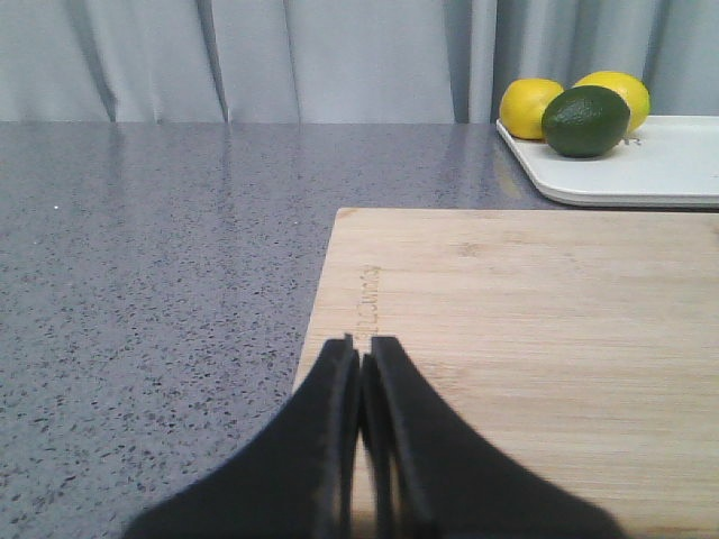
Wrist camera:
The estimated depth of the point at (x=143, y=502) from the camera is 18.0 cm.
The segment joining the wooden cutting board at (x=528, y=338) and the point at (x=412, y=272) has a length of 7.3 cm.
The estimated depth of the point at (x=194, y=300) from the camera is 29.6 cm.
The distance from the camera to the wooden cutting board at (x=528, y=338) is 23.6 cm.
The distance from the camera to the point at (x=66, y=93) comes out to 66.2 cm.
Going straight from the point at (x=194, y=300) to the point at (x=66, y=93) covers 49.6 cm.
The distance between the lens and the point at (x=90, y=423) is 21.3 cm.
